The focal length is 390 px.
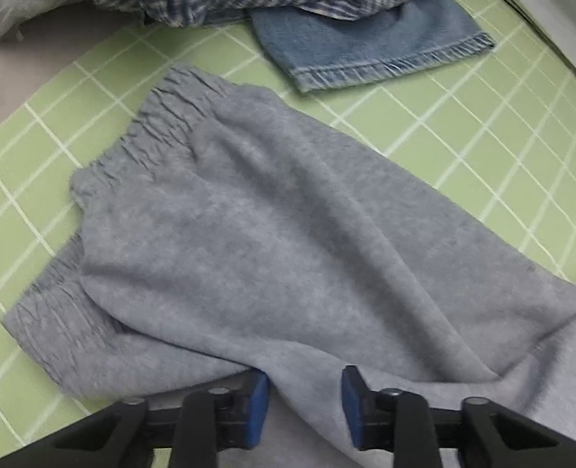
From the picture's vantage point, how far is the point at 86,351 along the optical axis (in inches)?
6.50

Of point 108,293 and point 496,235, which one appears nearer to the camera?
point 108,293

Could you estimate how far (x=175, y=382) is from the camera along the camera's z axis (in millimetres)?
160

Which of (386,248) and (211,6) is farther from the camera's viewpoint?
(211,6)

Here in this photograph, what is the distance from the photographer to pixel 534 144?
0.28 meters

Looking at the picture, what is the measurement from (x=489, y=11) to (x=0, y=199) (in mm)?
467

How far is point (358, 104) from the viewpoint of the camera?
0.25 metres

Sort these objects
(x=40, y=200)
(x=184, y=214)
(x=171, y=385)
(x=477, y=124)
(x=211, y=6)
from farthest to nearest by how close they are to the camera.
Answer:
(x=477, y=124) → (x=211, y=6) → (x=40, y=200) → (x=184, y=214) → (x=171, y=385)

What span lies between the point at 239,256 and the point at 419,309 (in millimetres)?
91

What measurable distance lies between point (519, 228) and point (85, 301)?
0.28m

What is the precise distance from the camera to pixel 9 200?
0.20m

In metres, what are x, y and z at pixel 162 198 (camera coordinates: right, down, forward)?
(-0.061, -0.018, 0.186)

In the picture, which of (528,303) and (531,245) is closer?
(528,303)

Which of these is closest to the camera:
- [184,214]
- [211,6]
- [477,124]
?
[184,214]

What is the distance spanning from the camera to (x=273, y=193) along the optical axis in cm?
19.3

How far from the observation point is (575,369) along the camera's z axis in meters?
0.19

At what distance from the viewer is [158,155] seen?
197 mm

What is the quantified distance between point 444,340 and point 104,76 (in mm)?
269

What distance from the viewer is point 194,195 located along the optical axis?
18.8 cm

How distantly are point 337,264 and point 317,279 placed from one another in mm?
13

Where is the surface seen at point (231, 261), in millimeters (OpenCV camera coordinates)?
(-26, 13, 183)

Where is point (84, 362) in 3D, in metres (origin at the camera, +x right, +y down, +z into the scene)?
(-0.098, 0.058, 0.162)

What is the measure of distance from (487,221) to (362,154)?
0.324 ft
